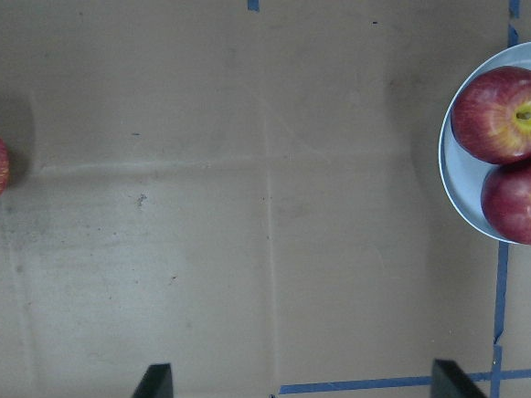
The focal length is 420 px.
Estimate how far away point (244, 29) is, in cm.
37.8
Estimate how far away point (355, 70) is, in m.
0.387
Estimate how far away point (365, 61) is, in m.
0.386
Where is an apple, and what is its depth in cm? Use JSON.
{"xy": [504, 114], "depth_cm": 32.9}
